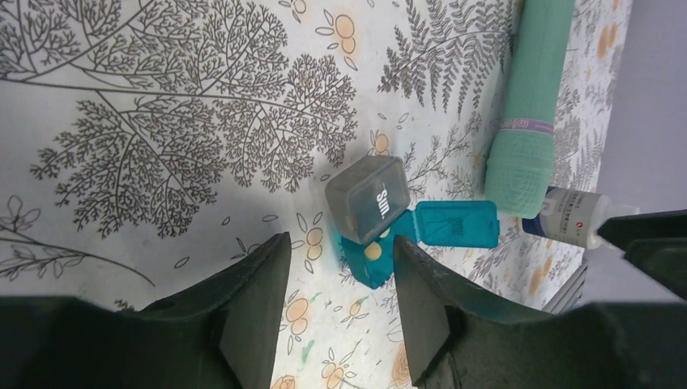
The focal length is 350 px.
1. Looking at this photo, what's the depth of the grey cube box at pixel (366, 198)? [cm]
15.3
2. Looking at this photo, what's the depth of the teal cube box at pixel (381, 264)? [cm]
17.1
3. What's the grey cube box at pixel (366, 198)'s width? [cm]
4.1
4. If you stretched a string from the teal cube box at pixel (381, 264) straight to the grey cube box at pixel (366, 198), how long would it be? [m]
0.038
